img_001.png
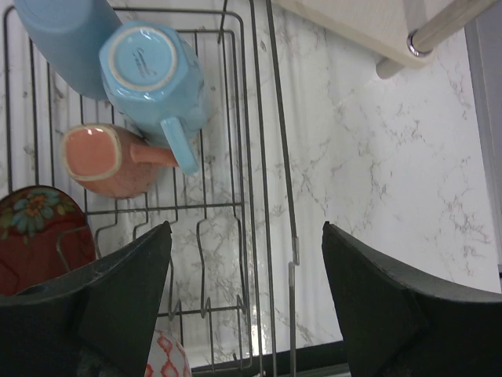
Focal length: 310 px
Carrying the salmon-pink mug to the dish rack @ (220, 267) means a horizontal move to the right in the frame.
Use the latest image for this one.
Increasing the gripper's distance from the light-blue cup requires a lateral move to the right.
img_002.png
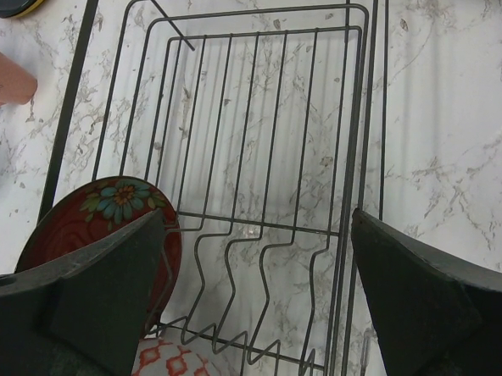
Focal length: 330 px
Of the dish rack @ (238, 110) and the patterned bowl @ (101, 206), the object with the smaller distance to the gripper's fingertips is the patterned bowl.
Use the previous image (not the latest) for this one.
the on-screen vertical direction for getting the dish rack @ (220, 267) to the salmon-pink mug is up
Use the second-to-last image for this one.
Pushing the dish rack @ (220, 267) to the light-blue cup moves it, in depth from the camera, closer
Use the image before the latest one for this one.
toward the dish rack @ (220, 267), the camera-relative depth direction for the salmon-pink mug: farther
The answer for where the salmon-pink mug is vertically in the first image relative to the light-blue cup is down.
